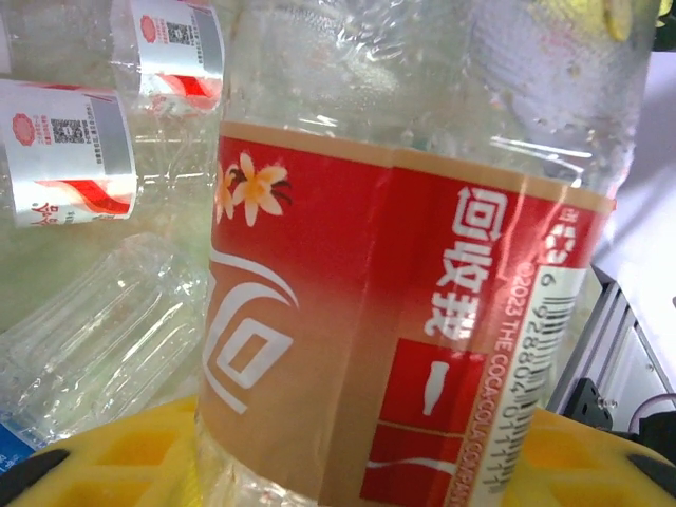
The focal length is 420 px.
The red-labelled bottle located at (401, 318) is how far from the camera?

Roughly 2.0 inches from the viewpoint.

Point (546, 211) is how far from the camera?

Roughly 2.0 inches from the viewpoint.

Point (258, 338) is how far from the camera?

Roughly 2.2 inches from the viewpoint.

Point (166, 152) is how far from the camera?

Roughly 10.6 inches from the viewpoint.

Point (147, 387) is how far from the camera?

Roughly 9.0 inches from the viewpoint.

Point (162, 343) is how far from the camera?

Roughly 9.4 inches from the viewpoint.

